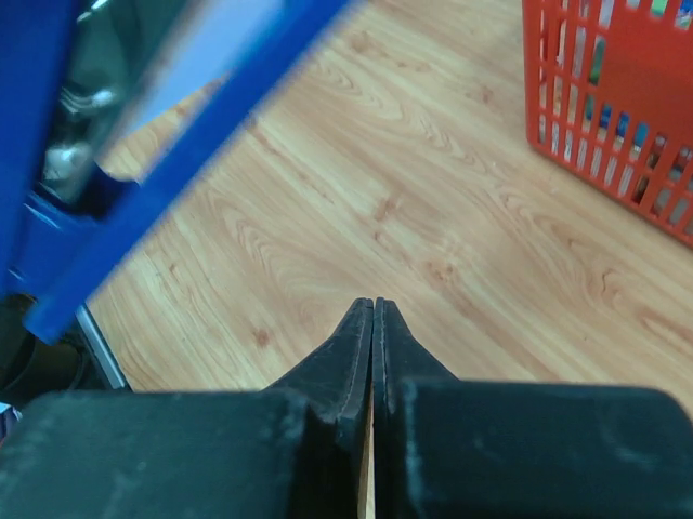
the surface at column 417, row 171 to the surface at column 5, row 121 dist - 40.9 cm
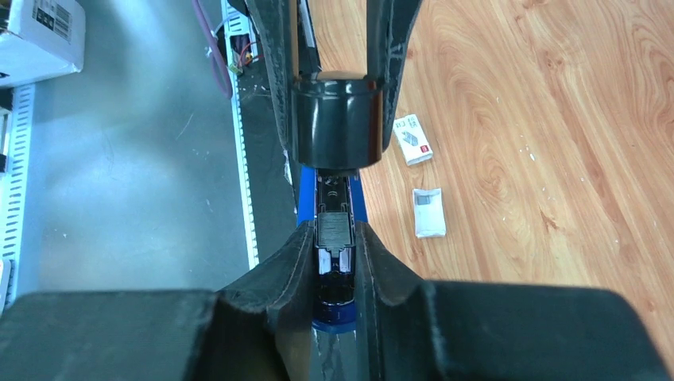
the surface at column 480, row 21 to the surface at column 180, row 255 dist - 48.5 cm
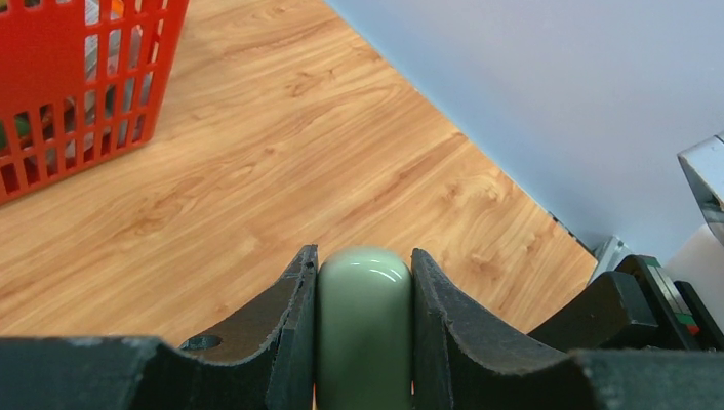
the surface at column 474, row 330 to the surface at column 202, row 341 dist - 4.7 cm
